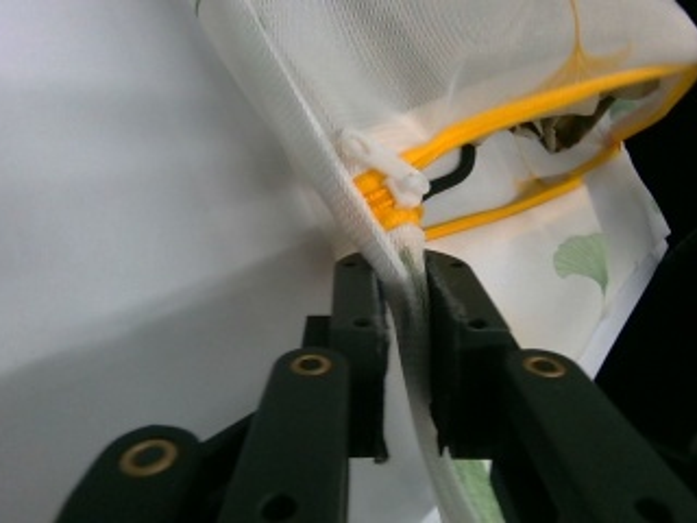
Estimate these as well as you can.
The surface at (510,412) has a depth from the camera of 0.065m.
The surface at (20,153) lies at roughly 0.092m from the camera.
From the surface at (510,412) to the surface at (64,378) it is 0.076m.
